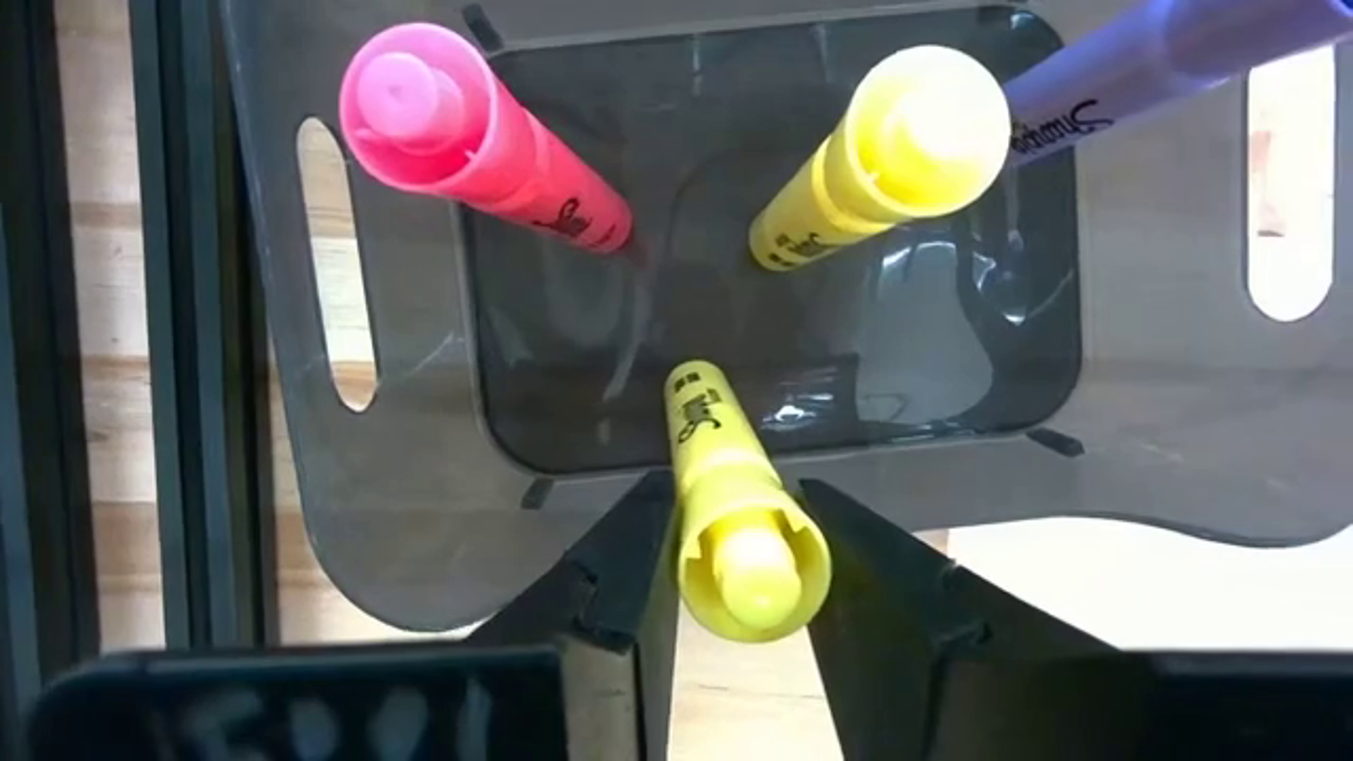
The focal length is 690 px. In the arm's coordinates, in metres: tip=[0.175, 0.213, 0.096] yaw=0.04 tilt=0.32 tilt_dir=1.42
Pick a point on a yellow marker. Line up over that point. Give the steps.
Yellow marker: pixel (730, 508)
Going straight down, the gripper lands at: (745, 506)
Offset right in the picture: about -0.006 m
Offset up in the picture: about 0.004 m
Picture right, in the arm's axes = (cos(yaw), sin(yaw)) = (cos(0.04), sin(0.04)) = (0.999, 0.040)
Picture up, in the arm's axes = (-sin(yaw), cos(yaw)) = (-0.040, 0.999)
Move = offset right * picture right + offset up * picture up = -0.006 * (0.999, 0.040) + 0.004 * (-0.040, 0.999) = (-0.006, 0.004) m
New position = tip + move = (0.175, 0.213) + (-0.006, 0.004) = (0.169, 0.217) m
Distance to move = sqrt((-0.006)^2 + 0.004^2) = 0.007 m
Lined up before moving (within 0.02 m)? 0.007 < 0.02, so yes
